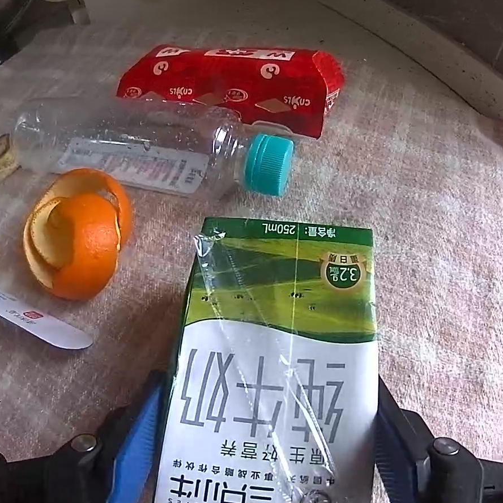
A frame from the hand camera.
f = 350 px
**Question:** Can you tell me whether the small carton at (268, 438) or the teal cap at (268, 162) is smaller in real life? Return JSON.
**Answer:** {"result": "teal cap"}

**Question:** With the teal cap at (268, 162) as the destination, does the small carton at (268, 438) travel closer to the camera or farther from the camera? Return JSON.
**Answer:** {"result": "farther"}

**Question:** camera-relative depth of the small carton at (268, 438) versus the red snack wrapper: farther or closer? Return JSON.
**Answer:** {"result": "closer"}

